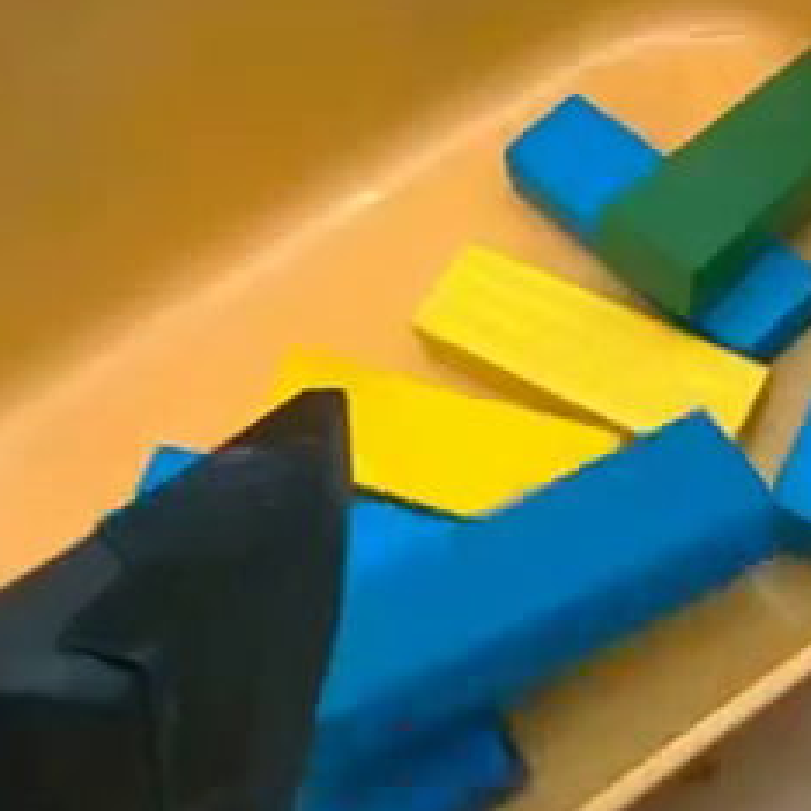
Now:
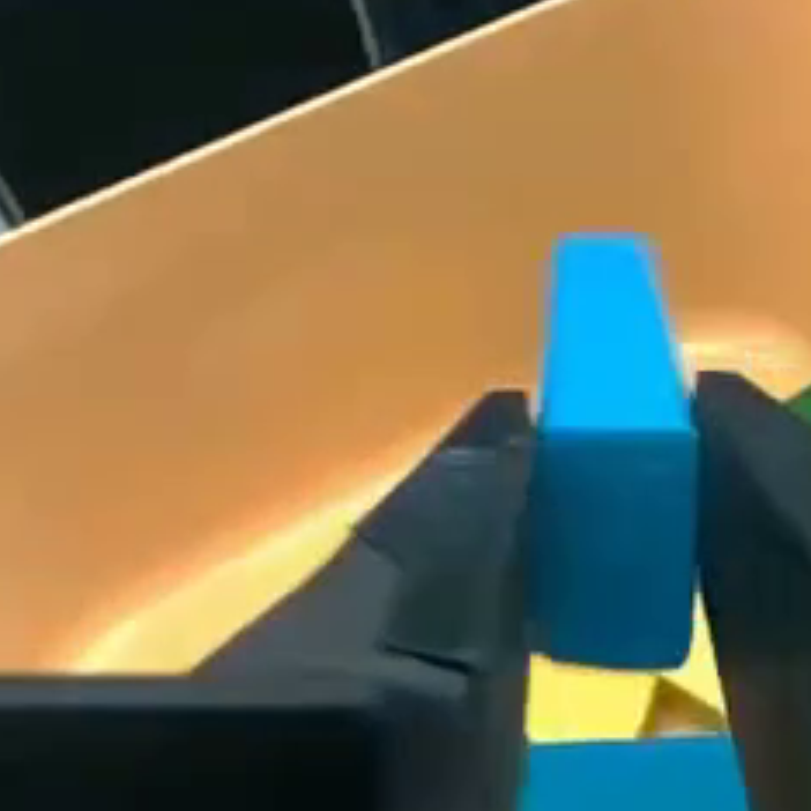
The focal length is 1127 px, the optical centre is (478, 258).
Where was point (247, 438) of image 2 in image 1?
[107, 199]
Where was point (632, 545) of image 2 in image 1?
moved
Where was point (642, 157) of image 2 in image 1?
out of view
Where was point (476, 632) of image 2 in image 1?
on the gripper
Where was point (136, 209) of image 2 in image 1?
out of view
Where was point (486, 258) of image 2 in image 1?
out of view
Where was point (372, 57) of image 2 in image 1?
out of view
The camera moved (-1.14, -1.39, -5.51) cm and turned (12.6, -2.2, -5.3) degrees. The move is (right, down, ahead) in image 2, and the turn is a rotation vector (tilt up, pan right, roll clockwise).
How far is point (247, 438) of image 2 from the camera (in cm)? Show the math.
Same point in image 1: (107, 199)
Lens distortion: small
Without the rotation = (107, 199) rotated by (-12.6, 2.2, 5.3) degrees = (147, 415)
Disparity in x = 147 − 247 = -100 px
Pixels from centre = 147 − 478 = -331 px
Depth = (focal length × move right − pixels from centre × move ahead) ÷ disparity = (1127 × (-1.14) − (-331) × (-5.51)) ÷ (-100) = (-1284.78 − 1823.81) ÷ (-100) = -3108.59 ÷ (-100) = 31.1 cm
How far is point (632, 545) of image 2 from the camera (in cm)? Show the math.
Same point in image 1: it moved, so can't triangulate
Depth by eye ≈ 9.0 cm
